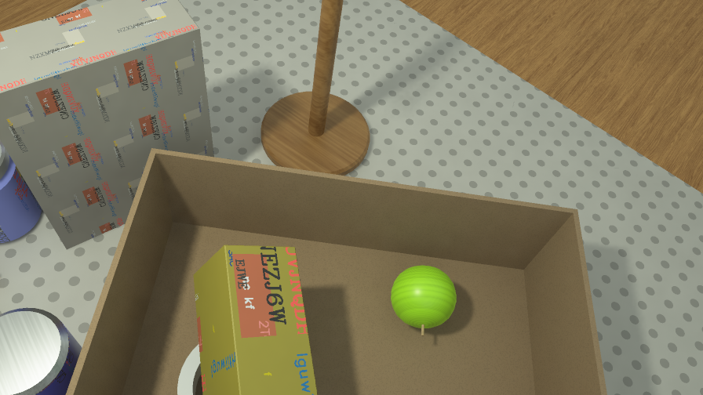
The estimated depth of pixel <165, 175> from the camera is 20.5 inches.
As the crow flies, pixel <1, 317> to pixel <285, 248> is 8.1 inches.
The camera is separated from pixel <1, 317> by 15.7 inches.
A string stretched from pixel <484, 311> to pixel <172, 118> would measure 13.9 inches.
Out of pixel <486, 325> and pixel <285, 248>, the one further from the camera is pixel <486, 325>.
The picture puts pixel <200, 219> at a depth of 22.9 inches.
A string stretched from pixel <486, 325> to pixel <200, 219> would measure 12.0 inches.
